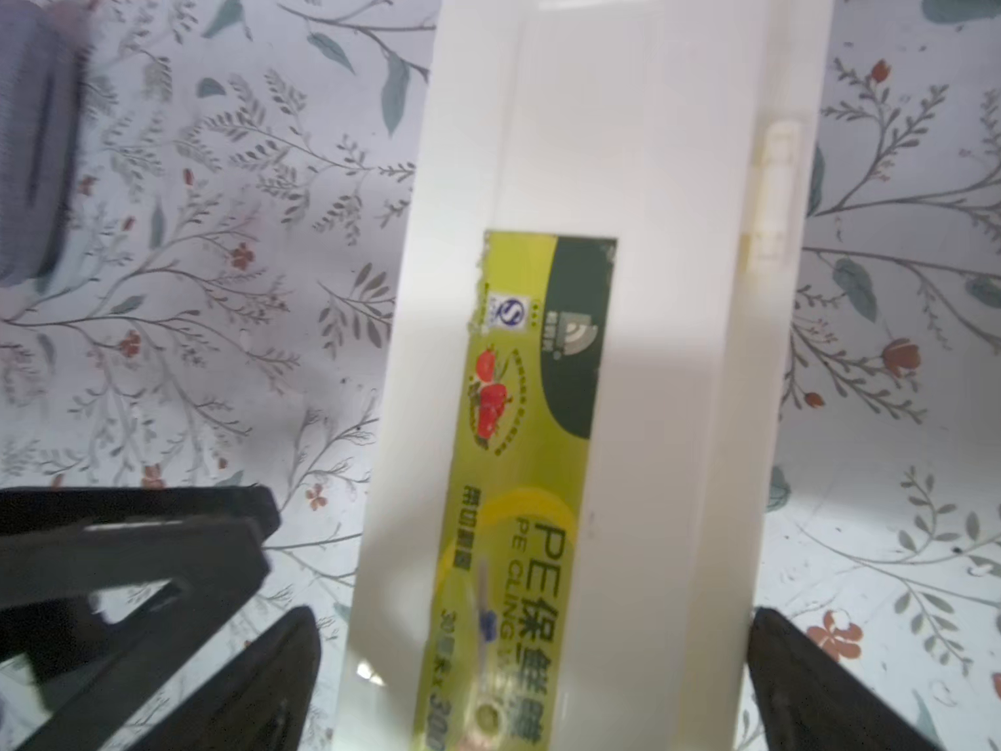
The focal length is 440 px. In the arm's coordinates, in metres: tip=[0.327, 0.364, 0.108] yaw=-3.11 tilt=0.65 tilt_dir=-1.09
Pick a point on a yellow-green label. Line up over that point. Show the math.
Yellow-green label: at (536, 332)
Going straight down, the gripper lands at: (540, 631)
Error right in the image ≈ -0.001 m
Error up in the image ≈ 0.063 m
Image right, in the arm's axes = (cos(yaw), sin(yaw)) = (cos(-3.11), sin(-3.11)) = (-1.000, -0.032)
Image up, in the arm's axes = (-sin(yaw), cos(yaw)) = (0.032, -1.000)
Move = error right × image right + error up × image up = -0.001 × (-1.000, -0.032) + 0.063 × (0.032, -1.000) = (0.003, -0.063) m
Goal = tip + move = (0.327, 0.364) + (0.003, -0.063) = (0.330, 0.301) m
Length of the move = √(0.003² + (-0.063)²) = 0.063 m
Lined up to begin with (within 0.02 m)? 0.063 ≥ 0.02, so no
